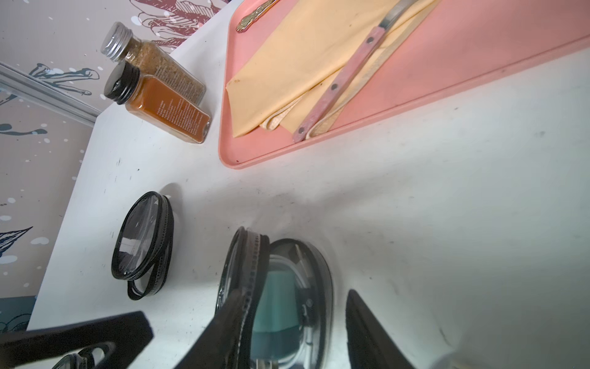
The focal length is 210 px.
left-right and up-down from the tool axis to the lid at column 123, row 78: 17.5 centimeters left and 8.2 centimeters up
axial distance tip to the lid at column 123, row 78: 16.9 centimeters
